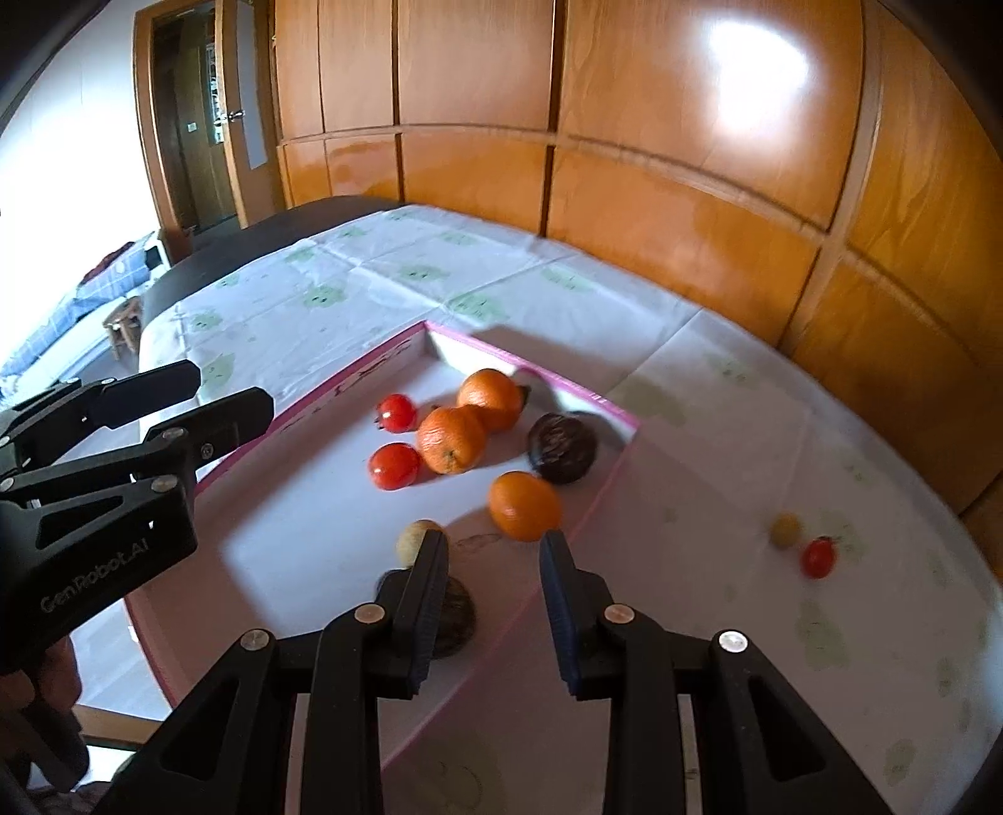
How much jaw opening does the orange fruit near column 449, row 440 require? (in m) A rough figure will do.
approximately 0.04 metres
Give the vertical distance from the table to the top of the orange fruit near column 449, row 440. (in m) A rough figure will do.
approximately 0.04 metres
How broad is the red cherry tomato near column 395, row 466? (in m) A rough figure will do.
approximately 0.03 metres
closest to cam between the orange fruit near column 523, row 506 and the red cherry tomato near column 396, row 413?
the orange fruit
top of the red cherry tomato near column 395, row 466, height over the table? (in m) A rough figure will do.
approximately 0.03 metres
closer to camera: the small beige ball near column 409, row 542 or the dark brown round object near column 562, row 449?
the small beige ball
